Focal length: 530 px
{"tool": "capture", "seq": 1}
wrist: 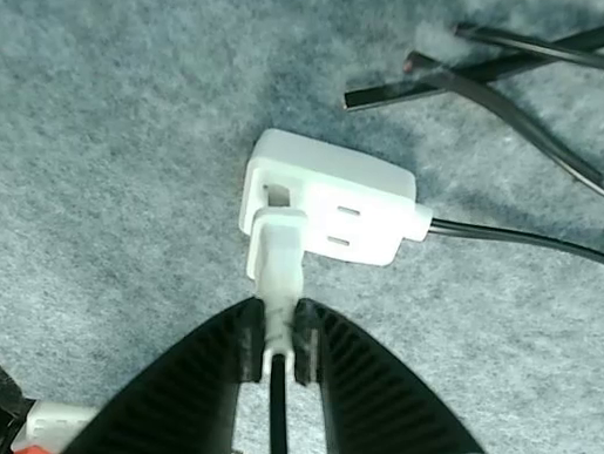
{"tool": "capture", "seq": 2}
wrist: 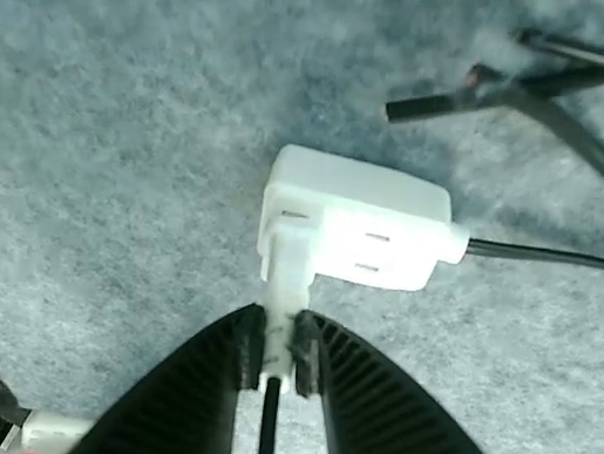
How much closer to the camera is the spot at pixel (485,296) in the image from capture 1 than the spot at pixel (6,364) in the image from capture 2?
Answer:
47 millimeters
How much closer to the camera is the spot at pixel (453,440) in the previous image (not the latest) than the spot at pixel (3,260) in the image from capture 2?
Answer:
109 millimeters
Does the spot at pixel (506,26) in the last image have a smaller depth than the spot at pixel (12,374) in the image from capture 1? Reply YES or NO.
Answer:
YES
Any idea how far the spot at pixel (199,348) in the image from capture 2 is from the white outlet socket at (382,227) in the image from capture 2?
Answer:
54 millimeters
